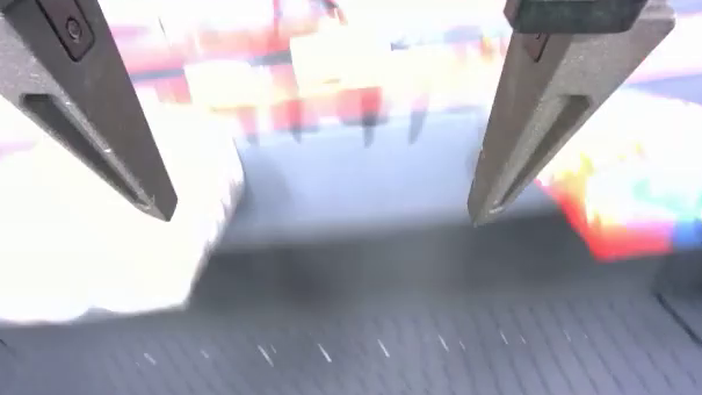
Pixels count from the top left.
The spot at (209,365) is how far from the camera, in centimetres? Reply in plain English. Somewhere near 49.0 centimeters.
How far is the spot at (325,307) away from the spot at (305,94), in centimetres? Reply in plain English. Around 27.4 centimeters.
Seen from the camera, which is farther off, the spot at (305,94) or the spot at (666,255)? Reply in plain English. It would be the spot at (666,255).
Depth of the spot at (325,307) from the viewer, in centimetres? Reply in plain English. I'd say 48.8 centimeters.
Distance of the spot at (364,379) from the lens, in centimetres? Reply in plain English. The depth is 45.9 centimeters.
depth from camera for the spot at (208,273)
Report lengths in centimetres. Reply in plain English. 44.6 centimeters.
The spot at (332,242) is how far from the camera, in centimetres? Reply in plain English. I'd estimate 42.6 centimeters.
